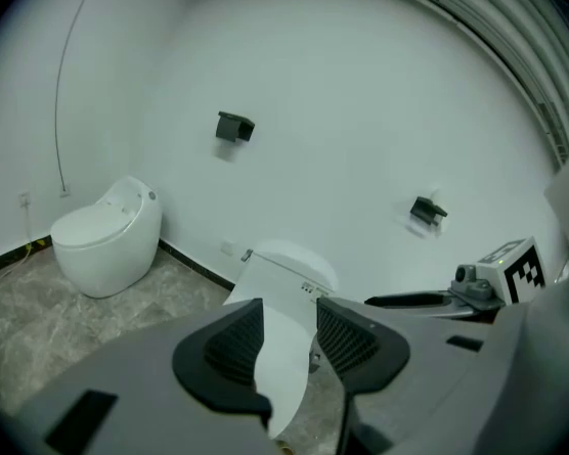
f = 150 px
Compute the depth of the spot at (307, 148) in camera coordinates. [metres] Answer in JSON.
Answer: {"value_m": 0.734}
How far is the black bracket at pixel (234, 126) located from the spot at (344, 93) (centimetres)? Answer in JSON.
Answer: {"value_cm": 58.8}
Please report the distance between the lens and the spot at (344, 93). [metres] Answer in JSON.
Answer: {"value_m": 0.605}
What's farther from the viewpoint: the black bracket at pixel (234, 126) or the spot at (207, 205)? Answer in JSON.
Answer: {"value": "spot at (207, 205)"}
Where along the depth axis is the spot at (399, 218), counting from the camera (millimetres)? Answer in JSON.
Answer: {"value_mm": 732}
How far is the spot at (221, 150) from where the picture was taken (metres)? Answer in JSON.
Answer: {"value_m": 0.826}
